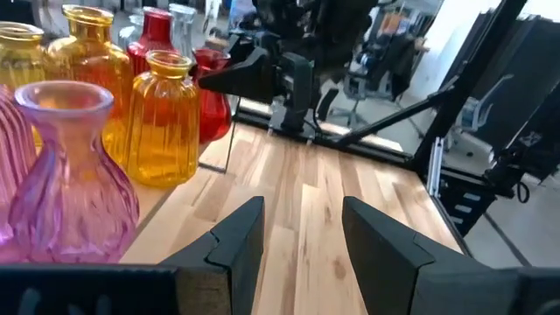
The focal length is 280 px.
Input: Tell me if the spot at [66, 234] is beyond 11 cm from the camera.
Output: Yes
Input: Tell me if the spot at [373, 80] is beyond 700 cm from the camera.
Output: No
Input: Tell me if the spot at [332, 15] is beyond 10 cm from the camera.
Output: Yes
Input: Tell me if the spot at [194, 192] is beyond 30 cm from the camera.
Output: Yes
